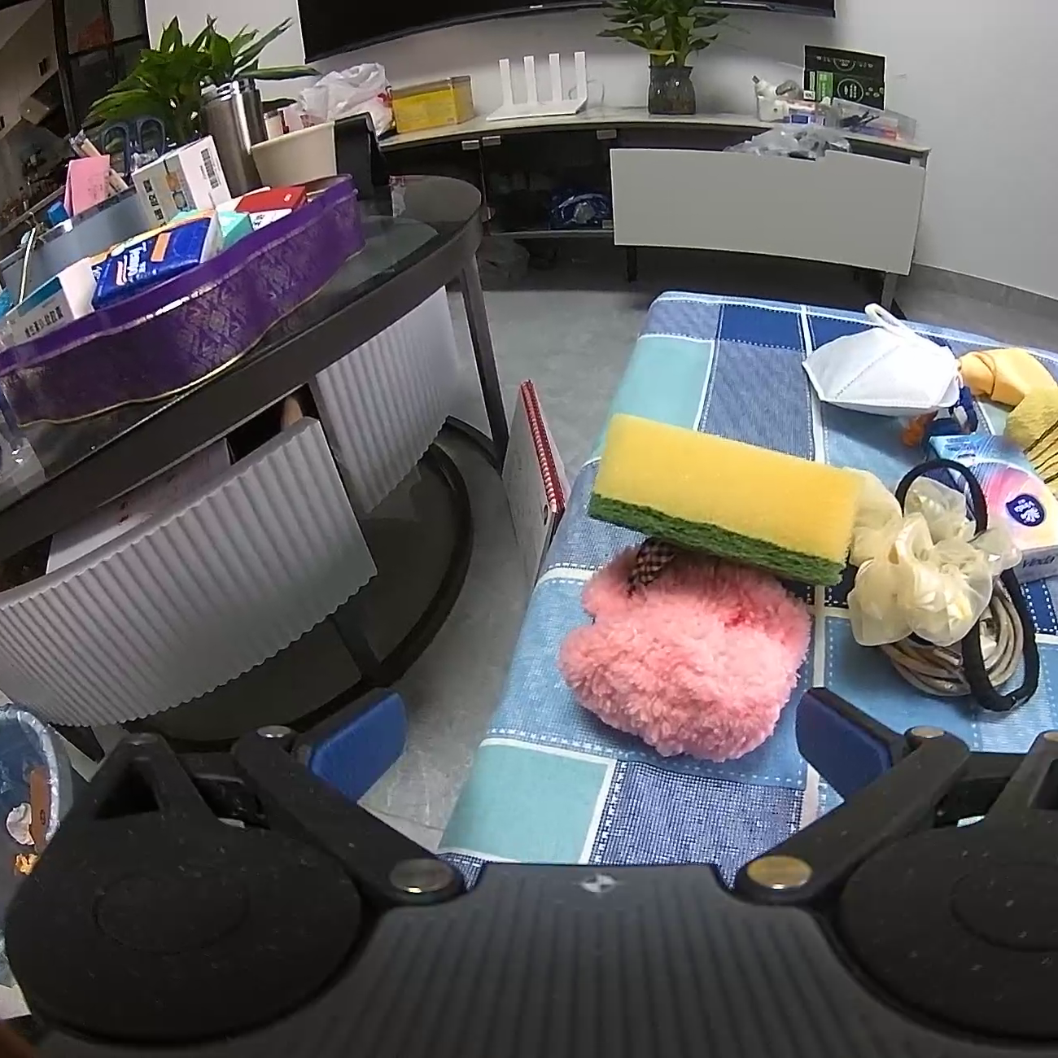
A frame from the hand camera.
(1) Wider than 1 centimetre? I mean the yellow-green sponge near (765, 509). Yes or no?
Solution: yes
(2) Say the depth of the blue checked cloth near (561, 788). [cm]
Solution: 16.9 centimetres
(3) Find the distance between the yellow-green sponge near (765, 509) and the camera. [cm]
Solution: 14.1 centimetres
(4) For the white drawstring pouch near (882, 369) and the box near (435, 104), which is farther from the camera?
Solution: the box
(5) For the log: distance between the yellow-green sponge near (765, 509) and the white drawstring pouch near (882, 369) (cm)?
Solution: 17.5 centimetres
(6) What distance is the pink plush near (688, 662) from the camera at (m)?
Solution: 0.148 metres
